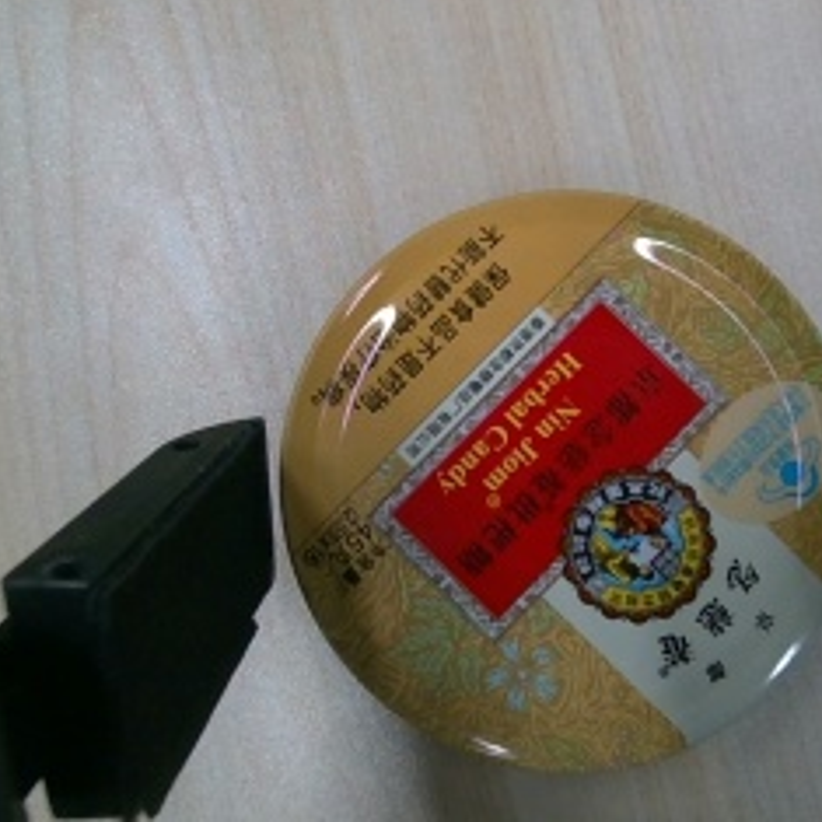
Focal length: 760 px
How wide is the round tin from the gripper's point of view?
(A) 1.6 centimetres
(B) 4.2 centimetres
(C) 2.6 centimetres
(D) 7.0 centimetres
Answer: (D) 7.0 centimetres
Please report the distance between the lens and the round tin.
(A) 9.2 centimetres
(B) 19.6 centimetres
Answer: (A) 9.2 centimetres
